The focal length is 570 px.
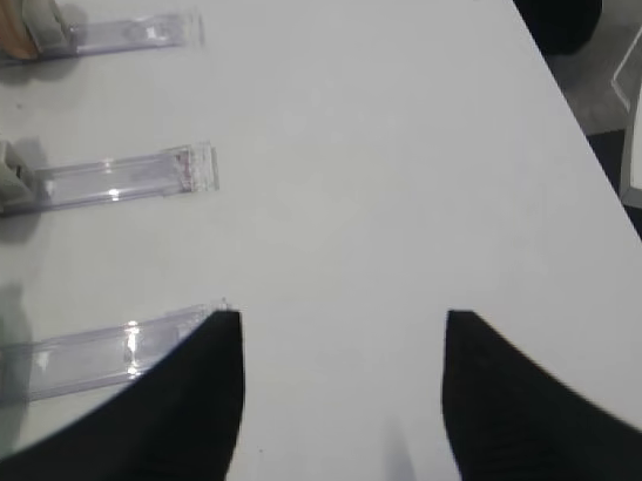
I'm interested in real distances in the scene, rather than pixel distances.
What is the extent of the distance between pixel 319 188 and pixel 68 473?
33.9 centimetres

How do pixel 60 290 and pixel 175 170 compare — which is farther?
pixel 175 170

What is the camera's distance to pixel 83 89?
0.448 m

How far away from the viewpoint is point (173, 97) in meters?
0.442

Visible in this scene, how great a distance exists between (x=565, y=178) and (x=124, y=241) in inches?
11.89

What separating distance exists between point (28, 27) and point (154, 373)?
43.0 centimetres

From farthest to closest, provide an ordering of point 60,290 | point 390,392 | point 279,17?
point 279,17 > point 60,290 > point 390,392

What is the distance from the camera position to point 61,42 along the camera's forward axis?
0.459 m

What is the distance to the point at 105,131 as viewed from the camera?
425 millimetres

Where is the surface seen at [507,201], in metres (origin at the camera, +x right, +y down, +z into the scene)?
(0.128, -0.027, 0.389)

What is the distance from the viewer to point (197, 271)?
36.4 centimetres

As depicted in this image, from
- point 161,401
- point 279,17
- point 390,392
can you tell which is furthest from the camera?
point 279,17

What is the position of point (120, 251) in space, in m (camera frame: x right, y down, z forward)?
(-0.128, 0.007, 0.372)

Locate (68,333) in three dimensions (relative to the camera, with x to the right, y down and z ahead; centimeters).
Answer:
(-14.6, 5.4, 34.4)

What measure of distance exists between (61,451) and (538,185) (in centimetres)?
37.8

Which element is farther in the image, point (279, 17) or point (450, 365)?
point (279, 17)

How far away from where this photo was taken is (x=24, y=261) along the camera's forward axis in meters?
0.370

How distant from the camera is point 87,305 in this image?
1.158 ft

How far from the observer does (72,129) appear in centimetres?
42.6

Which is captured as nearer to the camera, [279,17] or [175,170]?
[175,170]

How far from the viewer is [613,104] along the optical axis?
1.475 metres

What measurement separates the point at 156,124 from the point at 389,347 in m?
0.237

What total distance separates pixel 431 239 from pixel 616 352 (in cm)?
12.7
